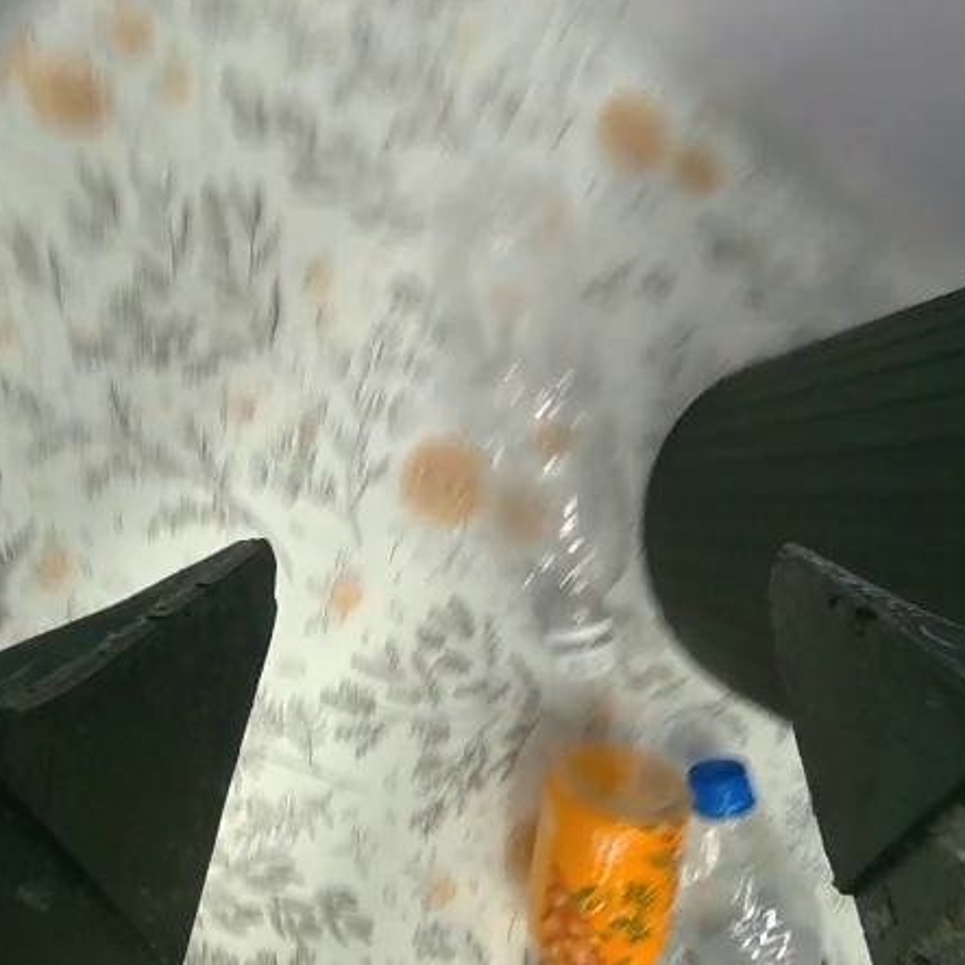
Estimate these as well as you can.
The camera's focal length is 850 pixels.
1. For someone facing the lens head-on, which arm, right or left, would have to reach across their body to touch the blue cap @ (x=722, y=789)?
right
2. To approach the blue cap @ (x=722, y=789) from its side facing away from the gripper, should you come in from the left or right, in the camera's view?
right
